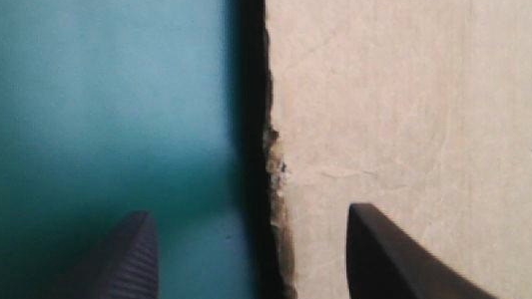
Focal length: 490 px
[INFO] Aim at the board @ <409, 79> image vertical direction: up
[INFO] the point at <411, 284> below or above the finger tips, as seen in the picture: below
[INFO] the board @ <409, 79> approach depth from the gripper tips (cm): 7
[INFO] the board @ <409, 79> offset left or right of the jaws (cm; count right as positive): +6
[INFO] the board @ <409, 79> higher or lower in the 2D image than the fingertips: higher
